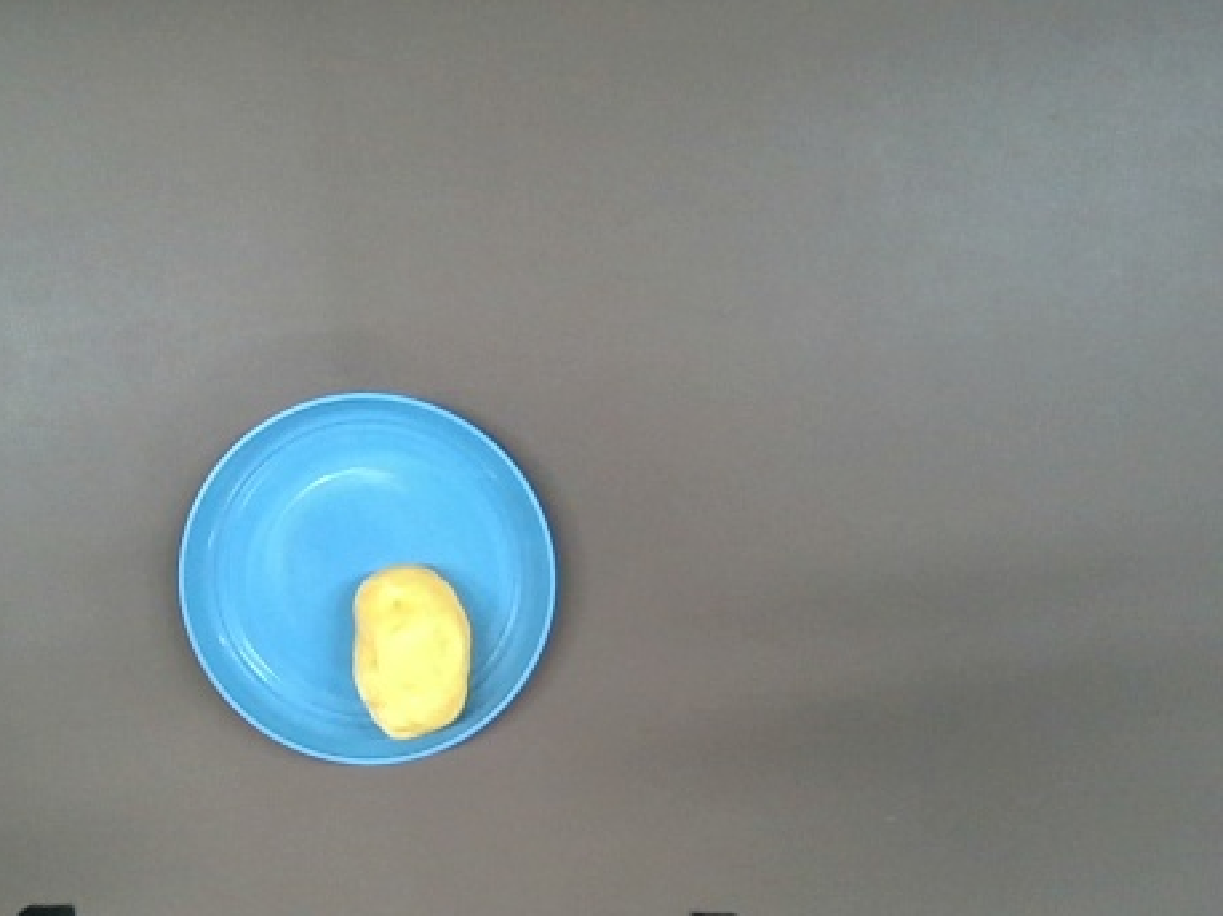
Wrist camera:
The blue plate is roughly 0.20 m across.
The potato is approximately 0.06 m in width.
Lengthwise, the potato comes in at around 0.09 m.
